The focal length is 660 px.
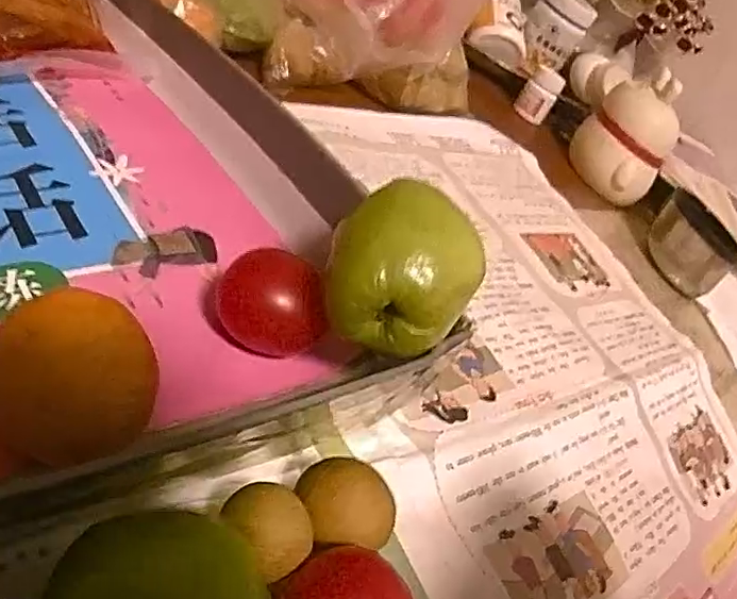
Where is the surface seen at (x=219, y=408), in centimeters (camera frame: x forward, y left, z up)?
(16.2, 3.8, -2.8)

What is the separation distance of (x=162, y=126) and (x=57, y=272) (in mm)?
101

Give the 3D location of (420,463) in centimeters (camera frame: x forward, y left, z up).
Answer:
(20.0, -1.7, -4.9)

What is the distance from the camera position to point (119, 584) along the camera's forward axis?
9.4 centimetres

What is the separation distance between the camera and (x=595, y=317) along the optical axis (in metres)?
0.336

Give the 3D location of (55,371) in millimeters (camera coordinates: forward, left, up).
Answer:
(116, 60, -13)

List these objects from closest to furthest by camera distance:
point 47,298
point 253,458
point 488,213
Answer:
point 47,298 → point 253,458 → point 488,213

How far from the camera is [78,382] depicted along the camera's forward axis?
118 millimetres

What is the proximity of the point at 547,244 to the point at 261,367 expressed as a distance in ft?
0.776

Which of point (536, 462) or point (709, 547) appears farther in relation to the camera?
point (709, 547)

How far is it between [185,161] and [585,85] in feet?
1.512

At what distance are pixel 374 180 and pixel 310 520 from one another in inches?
7.77

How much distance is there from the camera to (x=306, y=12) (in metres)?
0.347

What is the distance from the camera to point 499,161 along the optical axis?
417 millimetres

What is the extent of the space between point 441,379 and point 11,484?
16.5cm

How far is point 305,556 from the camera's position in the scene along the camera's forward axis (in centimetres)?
14.1

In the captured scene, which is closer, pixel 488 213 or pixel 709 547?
pixel 709 547

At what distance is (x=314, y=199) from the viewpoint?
22.8 cm

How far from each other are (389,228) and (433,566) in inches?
3.70

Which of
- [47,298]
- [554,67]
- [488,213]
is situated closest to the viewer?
[47,298]

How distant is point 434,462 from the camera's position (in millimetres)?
203

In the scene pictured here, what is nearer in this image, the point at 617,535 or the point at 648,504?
the point at 617,535

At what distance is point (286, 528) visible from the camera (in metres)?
0.139
